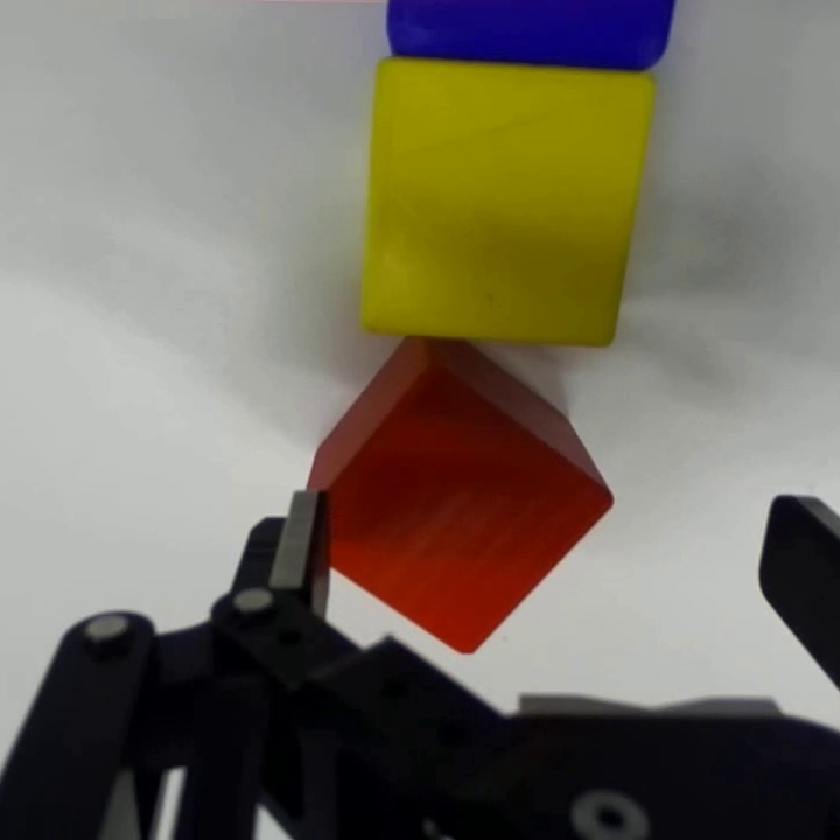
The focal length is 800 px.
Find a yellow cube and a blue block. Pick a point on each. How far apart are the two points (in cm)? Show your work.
Yellow cube: at (510, 141), depth ≈ 14.3 cm
Blue block: at (572, 33), depth ≈ 13.8 cm
Offset across the image ≈ 2.0 cm
Depth offset = 14.3 − 13.8 = 0.5 cm
Distance = √(offset across the image² + depth offset²) = √(2.0² + 0.5²) = 2.1 cm
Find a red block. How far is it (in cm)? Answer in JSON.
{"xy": [453, 470], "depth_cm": 16.7}
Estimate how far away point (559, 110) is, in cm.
14.1
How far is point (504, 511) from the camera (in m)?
0.169
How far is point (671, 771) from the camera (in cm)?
7.7
